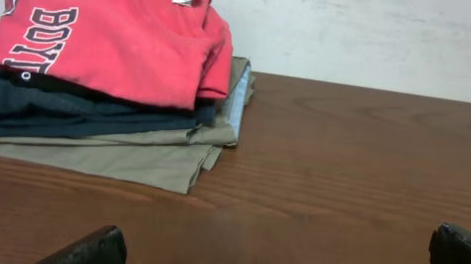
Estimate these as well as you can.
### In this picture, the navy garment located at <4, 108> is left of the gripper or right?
The answer is left.

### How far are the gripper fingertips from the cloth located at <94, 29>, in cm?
33.3 centimeters away.

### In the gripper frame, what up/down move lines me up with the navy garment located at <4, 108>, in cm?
It's 5.3 centimeters down.

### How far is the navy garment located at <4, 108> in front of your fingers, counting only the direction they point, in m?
0.227 meters along the approach axis.

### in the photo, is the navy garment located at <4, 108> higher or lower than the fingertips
In the photo, the navy garment located at <4, 108> appears higher than the fingertips.

